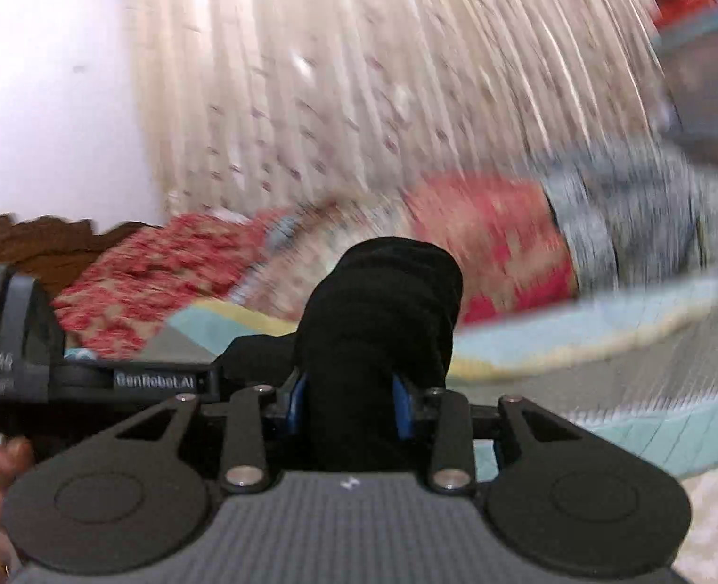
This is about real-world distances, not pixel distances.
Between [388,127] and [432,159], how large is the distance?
18.4 centimetres

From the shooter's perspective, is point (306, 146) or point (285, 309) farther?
point (306, 146)

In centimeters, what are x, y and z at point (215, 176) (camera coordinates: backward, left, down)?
(-134.1, 60.2, -48.7)

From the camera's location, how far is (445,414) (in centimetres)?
8.3

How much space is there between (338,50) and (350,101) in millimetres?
207

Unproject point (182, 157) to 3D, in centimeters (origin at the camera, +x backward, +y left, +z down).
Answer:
(-133.8, 77.5, -59.5)

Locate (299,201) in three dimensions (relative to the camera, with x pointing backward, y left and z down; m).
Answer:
(-1.283, 0.222, -0.338)

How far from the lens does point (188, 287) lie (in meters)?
0.907

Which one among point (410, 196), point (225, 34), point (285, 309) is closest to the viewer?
point (285, 309)

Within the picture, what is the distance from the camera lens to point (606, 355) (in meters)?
0.331

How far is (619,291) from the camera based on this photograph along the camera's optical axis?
0.421 m

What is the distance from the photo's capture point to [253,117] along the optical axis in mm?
1207

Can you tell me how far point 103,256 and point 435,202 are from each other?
110.9 cm

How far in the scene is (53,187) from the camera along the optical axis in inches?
34.02

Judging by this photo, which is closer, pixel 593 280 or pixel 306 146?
pixel 593 280

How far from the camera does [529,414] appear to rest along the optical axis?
80mm

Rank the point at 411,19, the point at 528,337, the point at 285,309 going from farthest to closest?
the point at 411,19 → the point at 285,309 → the point at 528,337

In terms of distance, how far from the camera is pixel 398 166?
45.03 inches

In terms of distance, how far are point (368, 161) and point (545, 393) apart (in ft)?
3.338

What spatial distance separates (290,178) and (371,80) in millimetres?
472

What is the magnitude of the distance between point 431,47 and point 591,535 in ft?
4.178

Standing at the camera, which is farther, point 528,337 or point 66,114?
point 66,114

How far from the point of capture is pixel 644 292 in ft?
1.267
